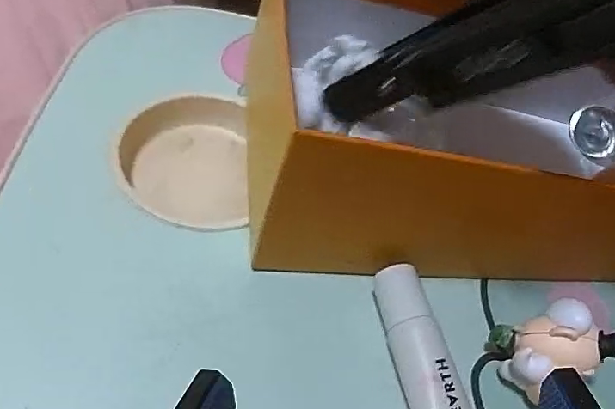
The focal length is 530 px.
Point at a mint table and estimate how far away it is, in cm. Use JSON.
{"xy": [87, 344], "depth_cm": 14.6}
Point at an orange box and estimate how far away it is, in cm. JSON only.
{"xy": [457, 215], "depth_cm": 17.9}
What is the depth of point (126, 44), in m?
0.238
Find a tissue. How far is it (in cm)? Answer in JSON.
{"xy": [332, 60], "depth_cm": 24.0}
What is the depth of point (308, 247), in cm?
18.0
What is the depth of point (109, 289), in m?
0.161
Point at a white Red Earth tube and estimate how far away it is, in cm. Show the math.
Position in the image: (431, 395)
Edge pixels: (402, 394), (459, 377)
Size in the image = sqrt((459 - 402)^2 + (394 - 377)^2) = 59 px
True size: about 2.0 cm
Depth = focal length * true size / size in the image = 530 * 2.0 / 59 = 18.0 cm
